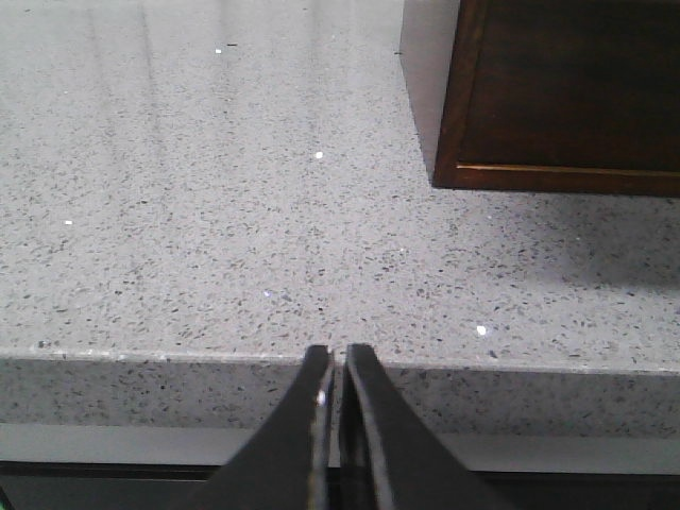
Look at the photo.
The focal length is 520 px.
| the spot at (157, 289) depth (centimeters) | 20.0 |
| the spot at (132, 129) distance to camera (centimeters) | 32.1 |
| the spot at (102, 266) depth (centimeters) | 21.1 |
| the spot at (495, 96) z distance from camera (centimeters) | 24.0 |
| the spot at (79, 385) depth estimate (centimeters) | 17.9 |
| the spot at (72, 351) depth from viewpoint (centimeters) | 17.5 |
| depth at the spot at (584, 62) (centimeters) | 23.0 |
